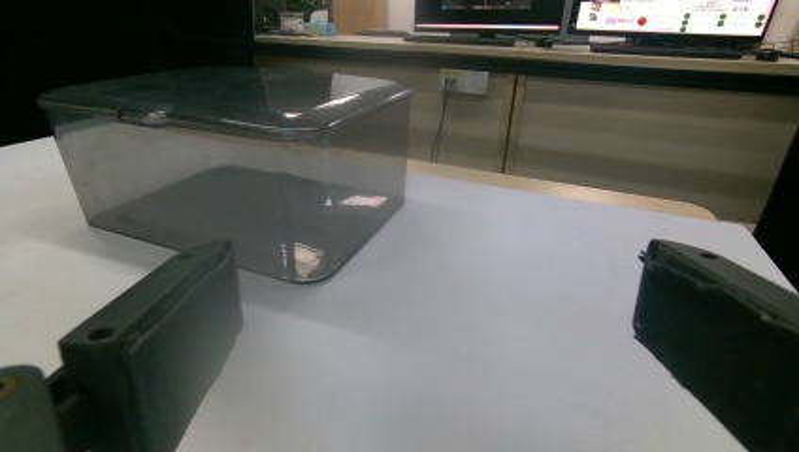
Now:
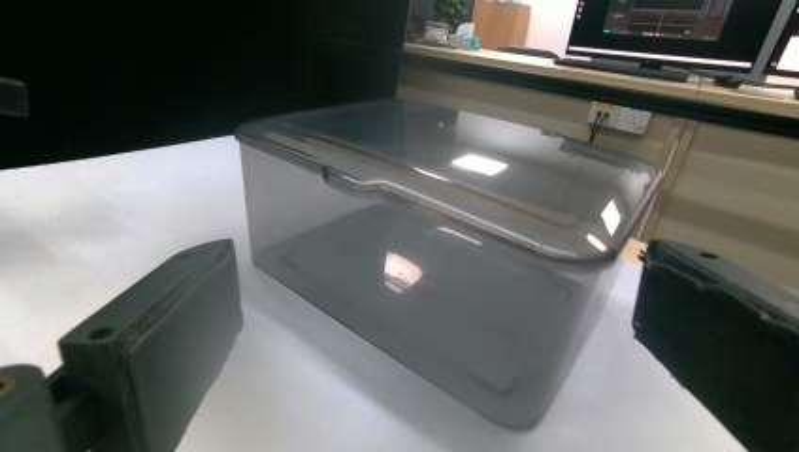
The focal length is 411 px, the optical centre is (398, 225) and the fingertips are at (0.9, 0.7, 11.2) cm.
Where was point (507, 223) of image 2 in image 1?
[256, 120]
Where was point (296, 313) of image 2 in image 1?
[133, 251]
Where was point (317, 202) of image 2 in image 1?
[136, 158]
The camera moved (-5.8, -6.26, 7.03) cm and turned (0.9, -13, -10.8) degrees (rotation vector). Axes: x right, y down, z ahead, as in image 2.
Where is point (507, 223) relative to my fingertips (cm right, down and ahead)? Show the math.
Same point in image 1: (256, 120)
Lens distortion: small
Corrected for the turn = (256, 120) rotated by (-0.9, 13, 10.8) degrees = (374, 116)
Shift in x = 374 - 507 = -133 px
Pixels from centre = 374 - 398 = -24 px
Depth = (focal length * move right - pixels from centre * move ahead) / shift = (411 * (-5.8) - (-24) * 7.03) / (-133) = (-2383.8 - (-168.72)) / (-133) = -2215.08 / (-133) = 16.7 cm
Right of the camera = (x - centre x) * depth / focal length = (507 - 398) * 16.7 / 411 = 4.4 cm
Down from the camera = (y - centre y) * depth / focal length = (223 - 225) * 16.7 / 411 = -0.1 cm
Offset = (right, down, depth) - fingertips = (4.4, -0.1, 16.7) - (0.9, 0.7, 11.2) = (3.5, -0.8, 5.5) cm
Between the fingers? no
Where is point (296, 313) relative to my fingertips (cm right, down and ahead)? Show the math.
Same point in image 1: (133, 251)
Lens distortion: small
Corrected for the turn = (133, 251) rotated by (-0.9, 13, 10.8) degrees = (249, 218)
Shift in y = 218 - 313 = -95 px
Pixels from centre = 218 - 225 = -7 px
Depth = (focal length * move down - pixels from centre * move ahead) / shift = (411 * (-6.26) - (-7) * 7.03) / (-95) = (-2572.86 - (-49.21)) / (-95) = -2523.65 / (-95) = 26.6 cm
Right of the camera = (x - centre x) * depth / focal length = (296 - 398) * 26.6 / 411 = -6.6 cm
Down from the camera = (y - centre y) * depth / focal length = (313 - 225) * 26.6 / 411 = 5.7 cm
Offset = (right, down, depth) - fingertips = (-6.6, 5.7, 26.6) - (0.9, 0.7, 11.2) = (-7.5, 5.0, 15.4) cm
Between the fingers? no
